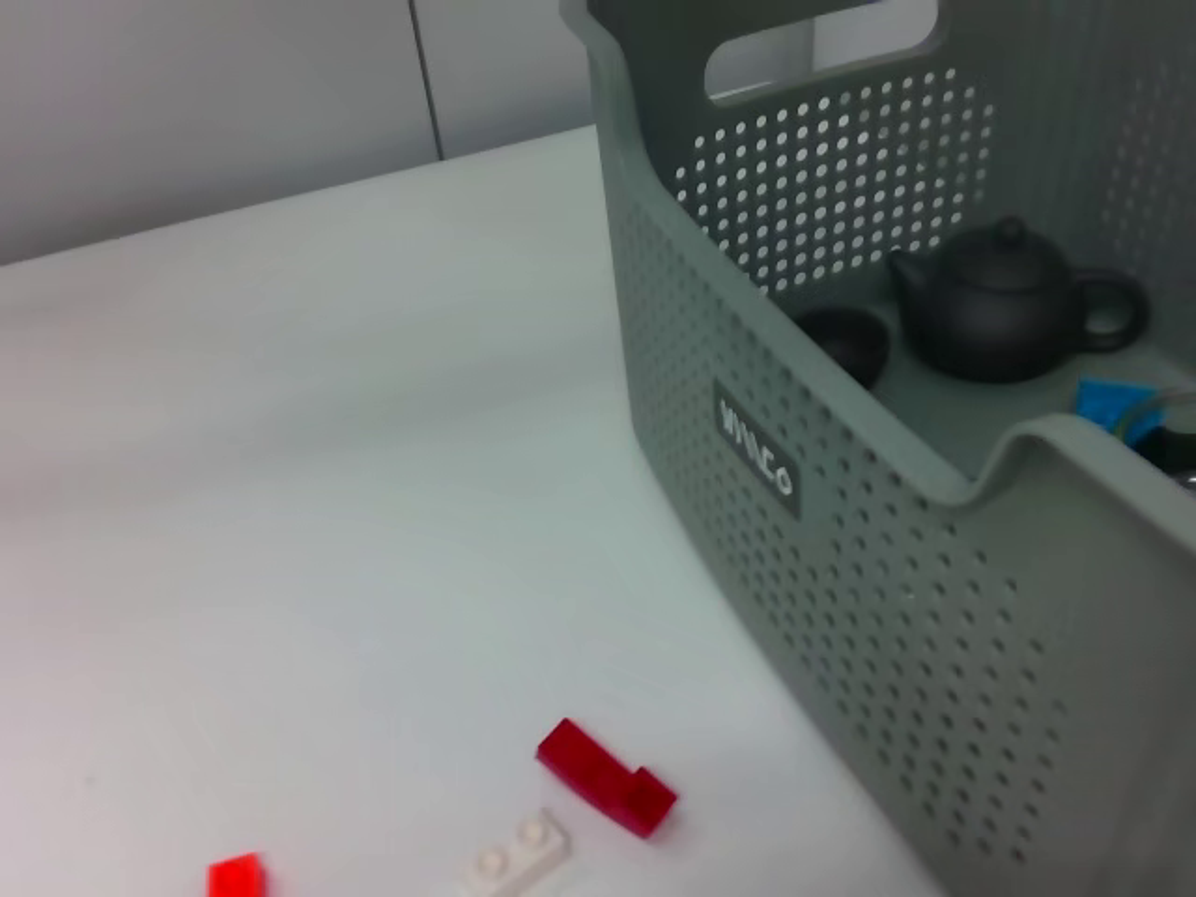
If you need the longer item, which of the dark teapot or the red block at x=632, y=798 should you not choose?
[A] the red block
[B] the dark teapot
[A] the red block
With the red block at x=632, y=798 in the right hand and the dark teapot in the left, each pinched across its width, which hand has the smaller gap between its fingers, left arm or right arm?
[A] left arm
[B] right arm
[B] right arm
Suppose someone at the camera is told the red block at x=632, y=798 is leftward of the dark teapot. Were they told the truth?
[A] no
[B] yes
[B] yes
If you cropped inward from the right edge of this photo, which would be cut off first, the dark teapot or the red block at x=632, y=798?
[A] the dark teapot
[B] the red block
[A] the dark teapot
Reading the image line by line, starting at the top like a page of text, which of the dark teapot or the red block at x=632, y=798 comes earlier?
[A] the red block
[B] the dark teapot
[B] the dark teapot
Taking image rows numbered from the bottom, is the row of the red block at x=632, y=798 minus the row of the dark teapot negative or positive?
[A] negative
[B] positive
[A] negative
